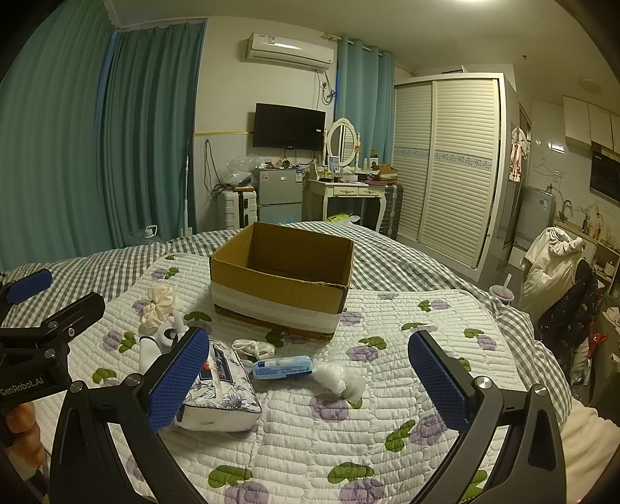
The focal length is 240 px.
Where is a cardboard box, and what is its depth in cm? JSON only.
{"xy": [279, 295], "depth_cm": 33.5}
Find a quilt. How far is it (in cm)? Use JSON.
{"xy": [388, 388], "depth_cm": 25.7}
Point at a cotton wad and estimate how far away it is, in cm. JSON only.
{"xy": [341, 380], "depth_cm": 24.9}
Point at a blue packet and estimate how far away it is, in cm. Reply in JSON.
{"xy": [282, 366], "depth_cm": 26.0}
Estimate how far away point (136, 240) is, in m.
1.556
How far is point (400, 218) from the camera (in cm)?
268.7
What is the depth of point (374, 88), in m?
2.162
